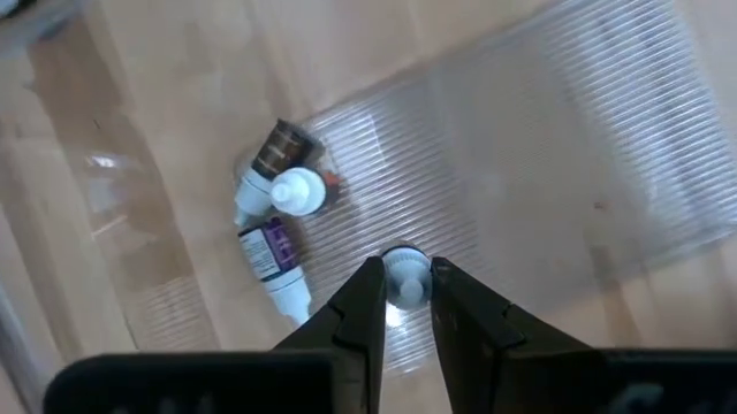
Query: Teleop here, how wide is the white cap at (297, 185) so I can set the jaws?
Result: About 2.2 centimetres
